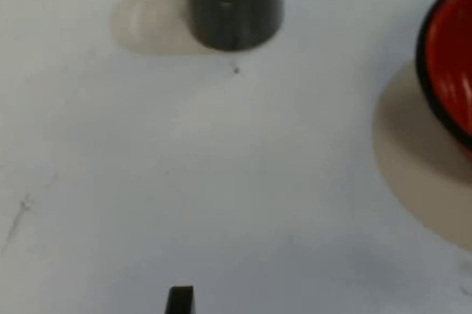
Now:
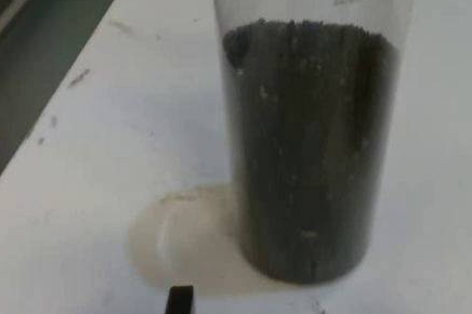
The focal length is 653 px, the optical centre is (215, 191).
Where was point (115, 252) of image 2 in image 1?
[100, 25]
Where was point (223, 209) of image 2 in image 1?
[181, 0]
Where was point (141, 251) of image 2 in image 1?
[118, 25]
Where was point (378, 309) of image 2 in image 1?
[275, 68]
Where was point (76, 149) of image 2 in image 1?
out of view
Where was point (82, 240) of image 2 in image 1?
[77, 16]
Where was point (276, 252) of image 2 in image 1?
[207, 22]
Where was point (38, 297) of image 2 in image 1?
[43, 50]
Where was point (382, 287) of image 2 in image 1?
[282, 55]
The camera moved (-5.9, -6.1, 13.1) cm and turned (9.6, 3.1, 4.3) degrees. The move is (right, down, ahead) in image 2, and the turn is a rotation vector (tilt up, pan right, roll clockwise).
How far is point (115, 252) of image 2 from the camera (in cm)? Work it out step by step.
Match in image 1: (100, 25)
Lens distortion: small
Without the rotation = (100, 25) rotated by (-9.6, -3.1, -4.3) degrees = (59, 147)
Shift in y = 147 - 252 = -105 px
Pixels from centre = 147 - 191 = -44 px
Depth = (focal length · move down - pixels from centre · move ahead) / shift = (653 · (-6.1) - (-44) · 13.1) / (-105) = (-3983.3 - (-576.4)) / (-105) = -3406.9 / (-105) = 32.4 cm
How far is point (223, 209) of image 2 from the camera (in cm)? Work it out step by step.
Match in image 1: (181, 0)
Lens distortion: small
Without the rotation = (181, 0) rotated by (-9.6, -3.1, -4.3) degrees = (137, 118)
Shift in y = 118 - 209 = -91 px
Pixels from centre = 118 - 191 = -73 px
Depth = (focal length · move down - pixels from centre · move ahead) / shift = (653 · (-6.1) - (-73) · 13.1) / (-91) = (-3983.3 - (-956.3)) / (-91) = -3027 / (-91) = 33.3 cm
